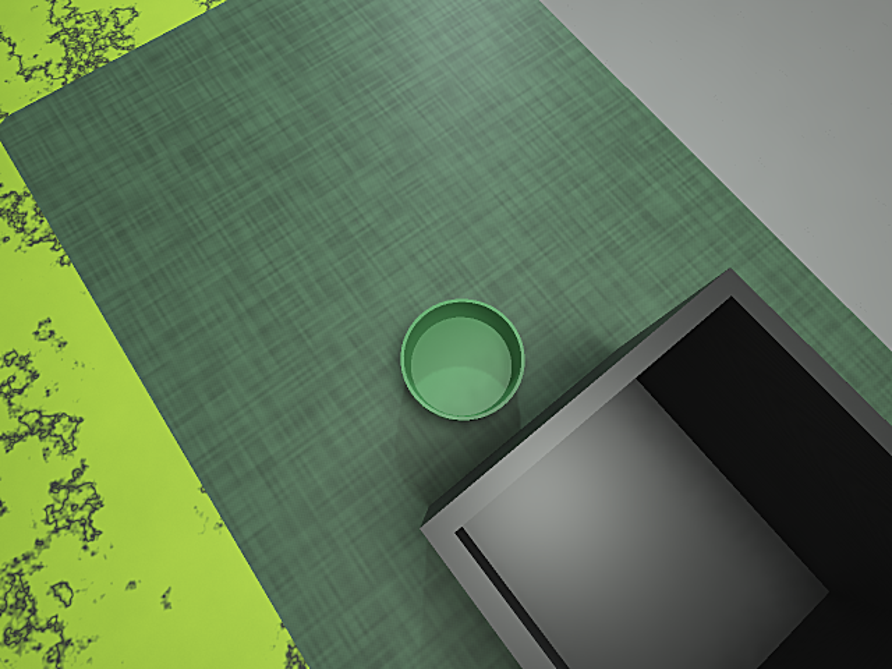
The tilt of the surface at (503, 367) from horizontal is 2°.
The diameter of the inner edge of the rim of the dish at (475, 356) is 6.9 centimetres.
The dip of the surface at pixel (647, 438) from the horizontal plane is 0°.
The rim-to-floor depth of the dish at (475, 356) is 2.1 centimetres.
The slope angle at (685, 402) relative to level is 90°.
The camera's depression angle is 74°.
